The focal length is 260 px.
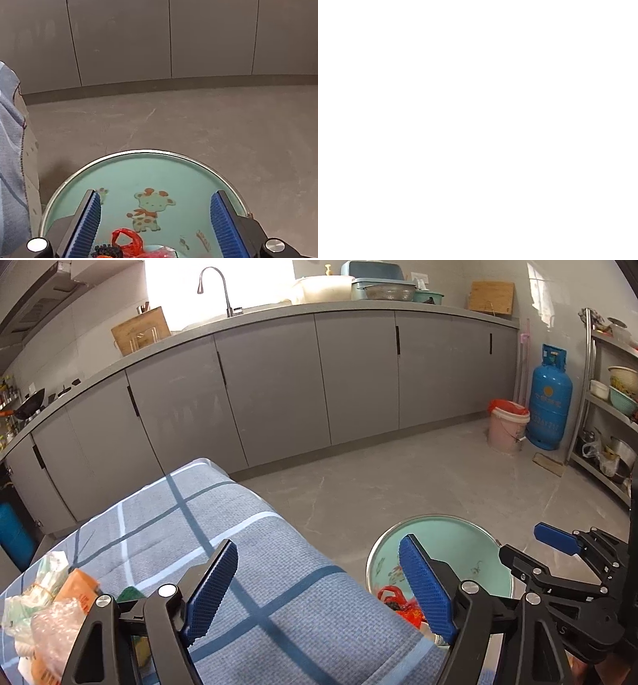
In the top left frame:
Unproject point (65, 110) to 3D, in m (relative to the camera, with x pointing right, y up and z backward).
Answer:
(-0.441, 0.086, -1.162)

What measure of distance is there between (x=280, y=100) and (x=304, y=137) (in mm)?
281

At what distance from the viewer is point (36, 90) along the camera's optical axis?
3.812 ft

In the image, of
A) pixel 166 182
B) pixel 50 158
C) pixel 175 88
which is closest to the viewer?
pixel 166 182

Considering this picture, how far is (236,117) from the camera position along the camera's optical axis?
41.98 inches

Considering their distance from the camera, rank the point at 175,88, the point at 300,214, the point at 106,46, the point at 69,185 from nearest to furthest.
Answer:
the point at 69,185
the point at 300,214
the point at 106,46
the point at 175,88

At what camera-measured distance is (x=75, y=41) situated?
1.043 meters

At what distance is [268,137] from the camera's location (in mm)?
954

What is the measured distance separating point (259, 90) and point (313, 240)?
2.709 ft

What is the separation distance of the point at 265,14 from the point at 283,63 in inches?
11.24

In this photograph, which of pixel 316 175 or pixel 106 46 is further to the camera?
pixel 106 46

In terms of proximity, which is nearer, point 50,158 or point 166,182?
point 166,182

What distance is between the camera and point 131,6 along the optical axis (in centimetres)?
97.5

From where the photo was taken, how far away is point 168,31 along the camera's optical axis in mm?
1057

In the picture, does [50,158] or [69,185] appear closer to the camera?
[69,185]

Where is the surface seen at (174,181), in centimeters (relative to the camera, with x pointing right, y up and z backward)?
(2.0, -6.8, -33.1)

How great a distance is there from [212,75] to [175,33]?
280 millimetres

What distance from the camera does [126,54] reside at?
43.55 inches

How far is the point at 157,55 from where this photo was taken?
1124 mm

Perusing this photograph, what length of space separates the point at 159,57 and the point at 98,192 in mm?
903

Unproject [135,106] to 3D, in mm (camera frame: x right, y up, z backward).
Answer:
(-104, 100, -1158)

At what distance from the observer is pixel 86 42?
1.049 m

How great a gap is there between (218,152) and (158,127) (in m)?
0.268
